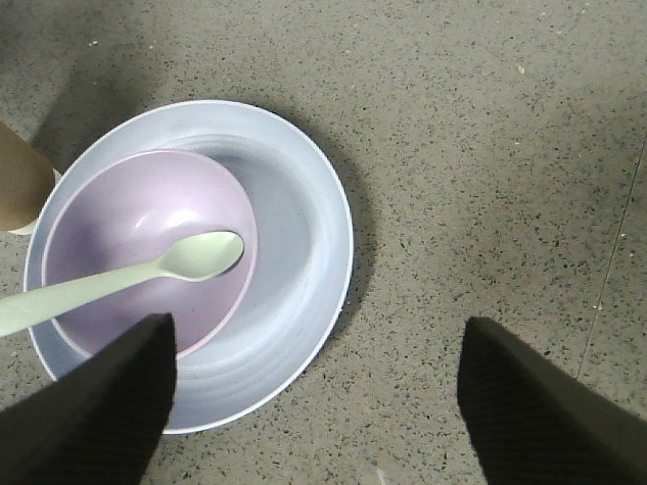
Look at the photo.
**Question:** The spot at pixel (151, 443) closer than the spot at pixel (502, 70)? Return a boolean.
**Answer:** True

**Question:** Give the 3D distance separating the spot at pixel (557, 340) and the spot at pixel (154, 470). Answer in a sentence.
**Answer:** In the real scene, the spot at pixel (557, 340) and the spot at pixel (154, 470) are separated by 25.7 centimetres, point to point.

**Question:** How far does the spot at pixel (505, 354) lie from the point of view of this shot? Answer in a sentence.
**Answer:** Seen from the camera, the spot at pixel (505, 354) lies at a depth of 9.8 centimetres.

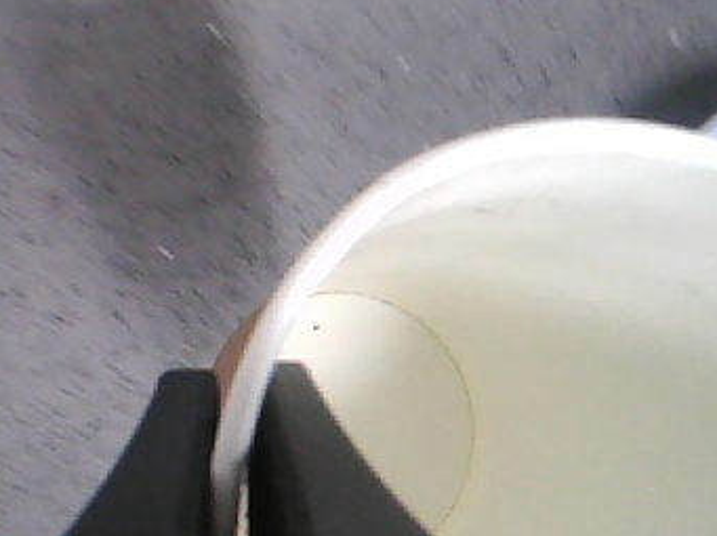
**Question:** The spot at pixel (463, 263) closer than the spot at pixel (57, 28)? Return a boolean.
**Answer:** True

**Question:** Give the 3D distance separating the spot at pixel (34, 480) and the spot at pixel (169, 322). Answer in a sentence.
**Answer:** In the real scene, the spot at pixel (34, 480) and the spot at pixel (169, 322) are separated by 6.1 centimetres, point to point.

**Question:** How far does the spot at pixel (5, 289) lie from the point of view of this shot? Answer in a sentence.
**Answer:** Seen from the camera, the spot at pixel (5, 289) lies at a depth of 30.9 centimetres.

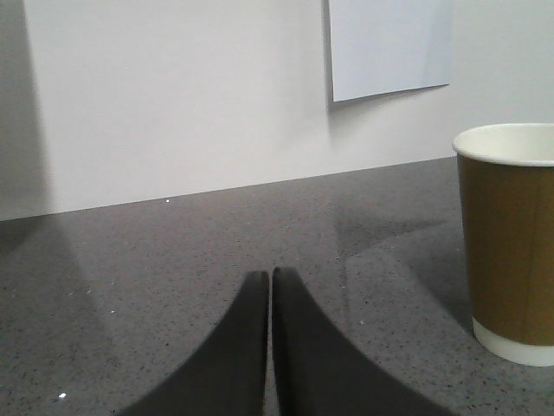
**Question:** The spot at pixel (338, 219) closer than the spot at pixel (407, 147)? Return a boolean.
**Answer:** True

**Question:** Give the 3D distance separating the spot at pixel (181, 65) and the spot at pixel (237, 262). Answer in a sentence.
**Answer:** In the real scene, the spot at pixel (181, 65) and the spot at pixel (237, 262) are separated by 32.5 centimetres, point to point.

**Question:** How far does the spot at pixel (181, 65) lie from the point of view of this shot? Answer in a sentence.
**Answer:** Seen from the camera, the spot at pixel (181, 65) lies at a depth of 61.3 centimetres.

